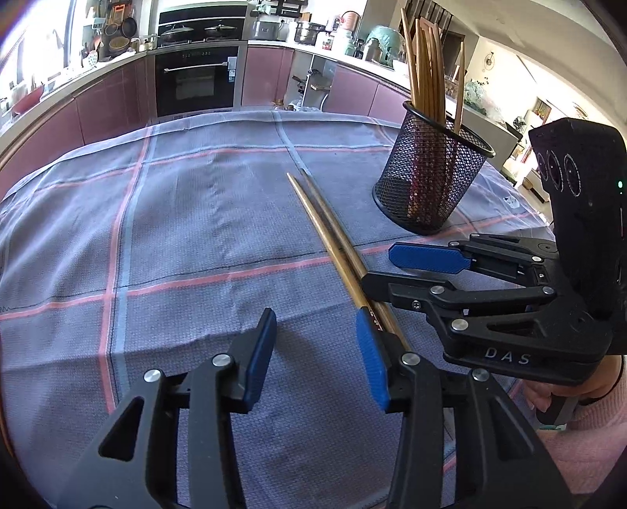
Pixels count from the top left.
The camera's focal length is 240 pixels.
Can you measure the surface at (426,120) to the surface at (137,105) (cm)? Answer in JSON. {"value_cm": 220}
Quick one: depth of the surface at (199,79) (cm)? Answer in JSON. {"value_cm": 153}
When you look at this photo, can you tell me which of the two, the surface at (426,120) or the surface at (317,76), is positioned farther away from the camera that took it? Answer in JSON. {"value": "surface at (317,76)"}
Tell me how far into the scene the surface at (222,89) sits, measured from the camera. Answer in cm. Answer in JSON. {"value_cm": 171}
